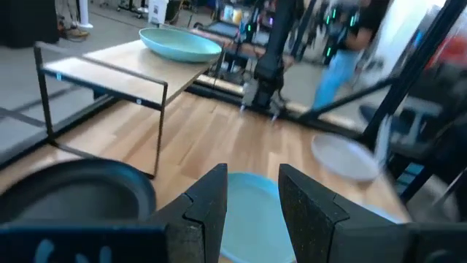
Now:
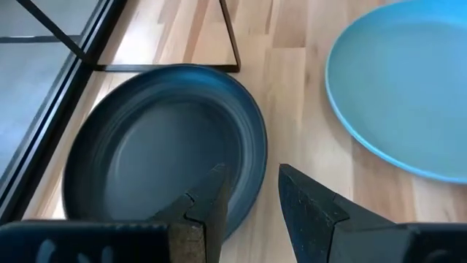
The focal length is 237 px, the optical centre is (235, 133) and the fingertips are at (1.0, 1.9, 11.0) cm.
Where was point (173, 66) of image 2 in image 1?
[113, 160]
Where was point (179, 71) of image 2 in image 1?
[115, 165]
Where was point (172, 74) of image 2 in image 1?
[109, 165]
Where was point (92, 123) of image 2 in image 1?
[34, 176]
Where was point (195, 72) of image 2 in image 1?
[126, 169]
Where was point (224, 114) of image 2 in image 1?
[132, 199]
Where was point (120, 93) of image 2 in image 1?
[66, 164]
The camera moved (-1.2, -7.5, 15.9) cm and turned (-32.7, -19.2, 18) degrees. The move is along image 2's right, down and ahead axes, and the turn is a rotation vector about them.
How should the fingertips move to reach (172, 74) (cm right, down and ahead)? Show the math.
Same point in image 1: (109, 165)
Lens distortion: small, but the parallax is too slight for a reliable depth
Depth by eye ≈ 25.4 cm
Right of the camera = (x − centre x) × depth ÷ focal length = (172 − 235) × 25.4 ÷ 237 = -6.8 cm
Down from the camera = (y − centre y) × depth ÷ focal length = (74 − 133) × 25.4 ÷ 237 = -6.3 cm
From the fingertips = (right, down, depth) − fingertips = (-6.8, -6.3, 25.4) − (1.0, 1.9, 11.0) = (-7.8, -8.2, 14.4) cm
If I closed now, would that point be between the fingertips? no
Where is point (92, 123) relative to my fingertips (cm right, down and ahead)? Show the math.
Same point in image 1: (34, 176)
Lens distortion: small
Without the rotation = (34, 176) rotated by (32.7, 19.2, -18) degrees = (142, 82)
Parallax in x = 142 − 92 = 50 px
Pixels from centre = 142 − 235 = -93 px
Depth = (focal length × move right − pixels from centre × move ahead) ÷ parallax = (237 × (-1.2) − (-93) × 15.9) ÷ 50 = (-284.4 − (-1478.7)) ÷ 50 = 1194.3 ÷ 50 = 23.9 cm
Right of the camera = (x − centre x) × depth ÷ focal length = (92 − 235) × 23.9 ÷ 237 = -14.4 cm
Down from the camera = (y − centre y) × depth ÷ focal length = (123 − 133) × 23.9 ÷ 237 = -1.0 cm
From the fingertips = (right, down, depth) − fingertips = (-14.4, -1.0, 23.9) − (1.0, 1.9, 11.0) = (-15.4, -2.9, 12.9) cm
If I closed now, would that point be between the fingertips? no
